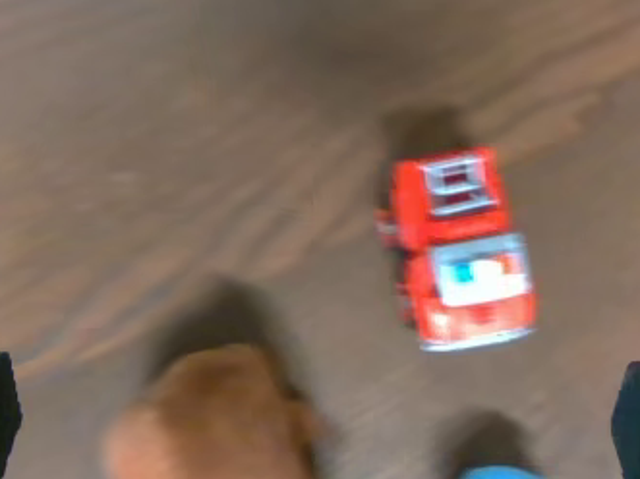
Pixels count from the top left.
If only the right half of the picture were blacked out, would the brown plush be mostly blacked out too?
no
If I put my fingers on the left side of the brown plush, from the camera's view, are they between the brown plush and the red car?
no
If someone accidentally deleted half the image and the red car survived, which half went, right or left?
left
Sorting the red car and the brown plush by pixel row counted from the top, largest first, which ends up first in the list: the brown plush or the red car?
the brown plush
